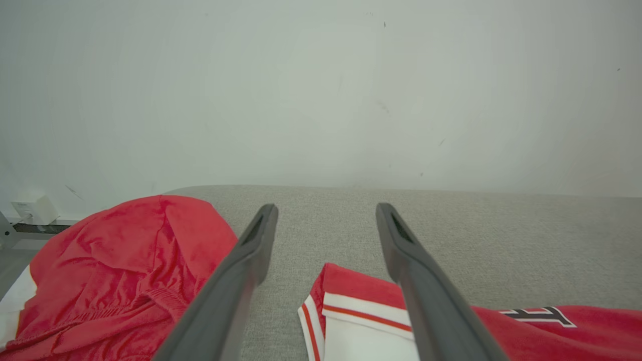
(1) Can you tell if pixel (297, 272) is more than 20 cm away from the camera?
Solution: yes
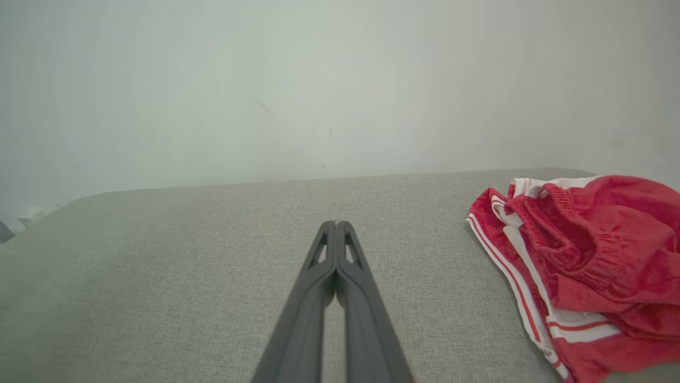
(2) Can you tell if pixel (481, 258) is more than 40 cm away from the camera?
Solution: no
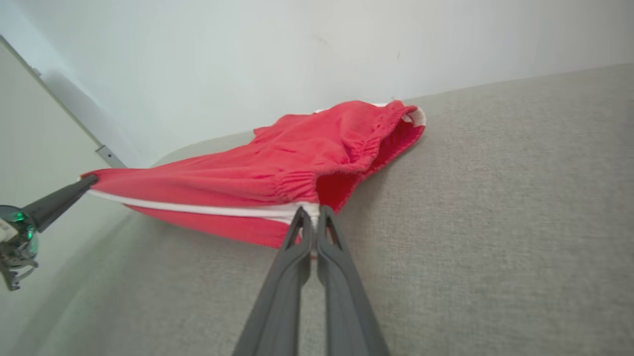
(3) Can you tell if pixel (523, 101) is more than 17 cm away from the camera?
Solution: yes
